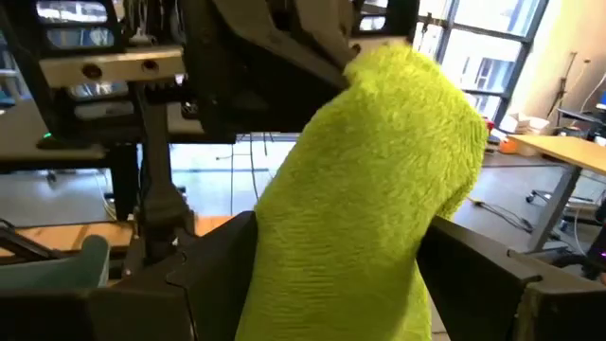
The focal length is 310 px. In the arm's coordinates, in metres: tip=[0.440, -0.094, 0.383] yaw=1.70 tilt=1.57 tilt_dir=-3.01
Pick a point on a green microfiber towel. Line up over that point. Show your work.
Green microfiber towel: pixel (380, 170)
Spot straight below the gripper: (338, 222)
Gap right in the image ≈ 0.005 m
Gap up in the image ≈ -0.017 m, ignoring height (the point only appears above the landing spot because of the viewpoint)
Image right, in the arm's axes = (cos(yaw), sin(yaw)) = (cos(1.70), sin(1.70)) = (-0.129, 0.992)
Image up, in the arm's axes = (-sin(yaw), cos(yaw)) = (-0.992, -0.129)
Move = gap right × image right + gap up × image up = 0.005 × (-0.129, 0.992) + (-0.017) × (-0.992, -0.129) = (0.016, 0.007) m
Target = tip + move = (0.440, -0.094) + (0.016, 0.007) = (0.456, -0.087) m
Length of the move = √(0.016² + 0.007²) = 0.017 m
Lined up before moving (within 0.02 m)? 0.017 < 0.02, so yes
